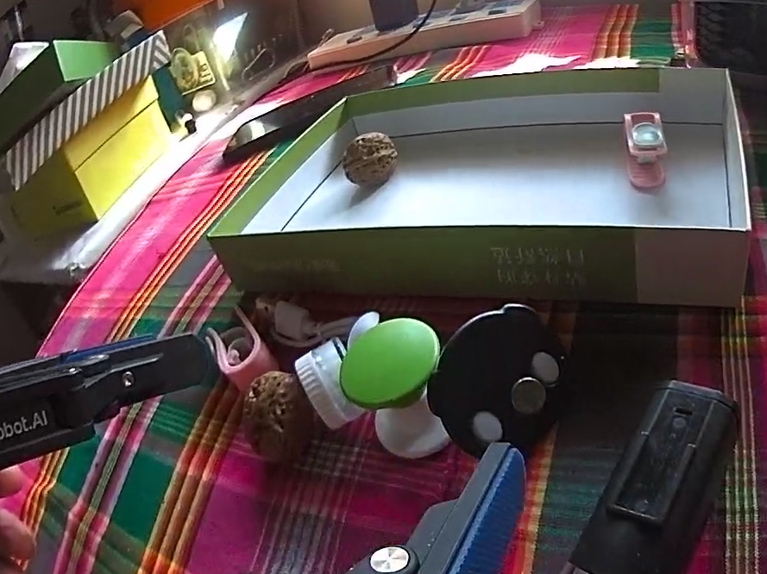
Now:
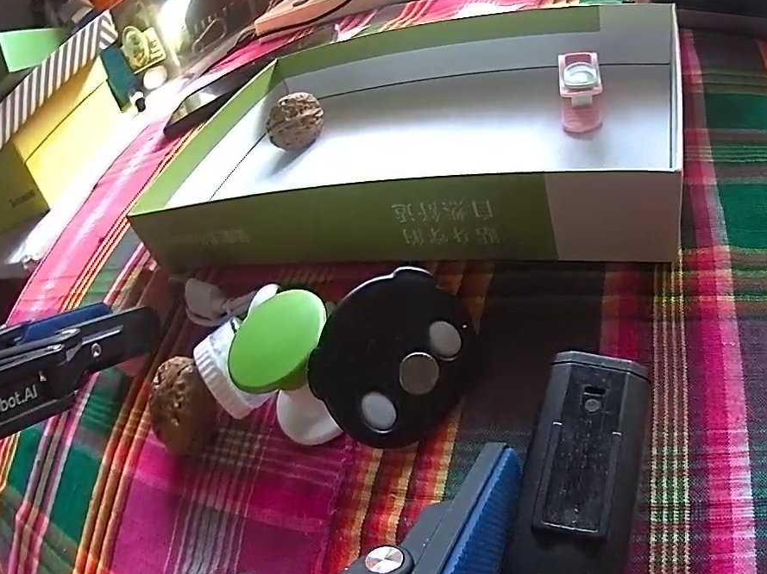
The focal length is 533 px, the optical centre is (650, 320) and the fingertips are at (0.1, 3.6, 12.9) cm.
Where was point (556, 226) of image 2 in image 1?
[639, 275]
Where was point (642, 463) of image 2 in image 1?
[718, 474]
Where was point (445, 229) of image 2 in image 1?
[538, 272]
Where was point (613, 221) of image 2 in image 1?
[690, 272]
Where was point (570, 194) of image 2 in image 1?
[653, 248]
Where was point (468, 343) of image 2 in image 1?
[563, 372]
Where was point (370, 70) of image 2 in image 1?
[439, 115]
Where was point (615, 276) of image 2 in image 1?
[687, 318]
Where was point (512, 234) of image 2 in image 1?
[598, 280]
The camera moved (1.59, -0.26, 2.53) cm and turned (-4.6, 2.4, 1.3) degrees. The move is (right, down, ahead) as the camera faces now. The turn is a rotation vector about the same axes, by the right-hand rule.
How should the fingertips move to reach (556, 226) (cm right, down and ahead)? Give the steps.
Same point in image 1: (639, 275)
Lens distortion: small
Corrected for the turn = (639, 275) rotated by (4.6, -2.4, -1.3) degrees = (615, 232)
Parallax in x = 615 - 556 = 59 px
Pixels from centre = 615 - 650 = -35 px
Depth = (focal length · move right - pixels from centre · move ahead) / parallax = (533 · 1.59 - (-35) · 2.53) / 59 = (847.47 - (-88.55)) / 59 = 936.02 / 59 = 15.9 cm
Right of the camera = (x - centre x) · depth / focal length = (556 - 650) · 15.9 / 533 = -2.8 cm
Down from the camera = (y - centre y) · depth / focal length = (226 - 320) · 15.9 / 533 = -2.8 cm
From the fingertips = (right, down, depth) - fingertips = (-2.8, -2.8, 15.9) - (0.1, 3.6, 12.9) = (-2.9, -6.4, 3.0) cm
Between the fingers? no
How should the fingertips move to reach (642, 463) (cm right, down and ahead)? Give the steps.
Same point in image 1: (718, 474)
Lens distortion: small
Corrected for the turn = (718, 474) rotated by (4.6, -2.4, -1.3) degrees = (697, 427)
Parallax in x = 697 - 642 = 55 px
Pixels from centre = 697 - 650 = 47 px
Depth = (focal length · move right - pixels from centre · move ahead) / parallax = (533 · 1.59 - 47 · 2.53) / 55 = (847.47 - 118.91) / 55 = 728.56 / 55 = 13.2 cm
Right of the camera = (x - centre x) · depth / focal length = (642 - 650) · 13.2 / 533 = -0.2 cm
Down from the camera = (y - centre y) · depth / focal length = (463 - 320) · 13.2 / 533 = 3.5 cm
From the fingertips = (right, down, depth) - fingertips = (-0.2, 3.5, 13.2) - (0.1, 3.6, 12.9) = (-0.3, -0.1, 0.3) cm
Between the fingers? yes
